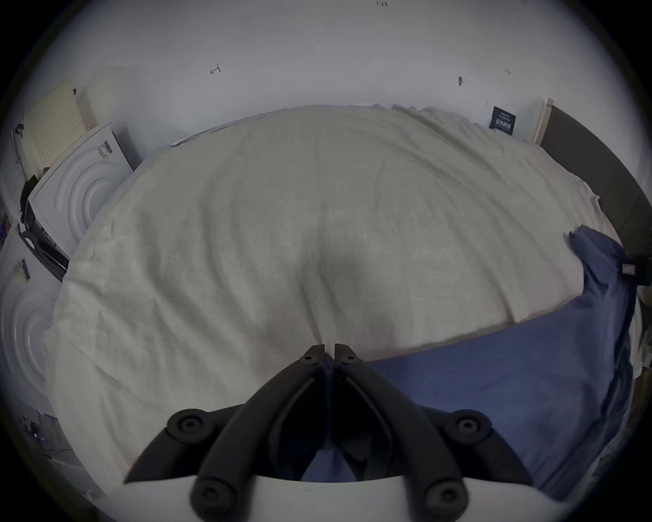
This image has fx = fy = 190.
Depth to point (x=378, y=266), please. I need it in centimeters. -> 16.0 cm from the camera.
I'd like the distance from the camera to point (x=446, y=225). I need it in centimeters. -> 18.1 cm, roughly.
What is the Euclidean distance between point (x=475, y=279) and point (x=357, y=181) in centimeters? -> Roughly 17.5 cm.
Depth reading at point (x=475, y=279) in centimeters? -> 14.4 cm or so.
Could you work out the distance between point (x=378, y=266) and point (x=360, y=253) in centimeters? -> ~2.0 cm
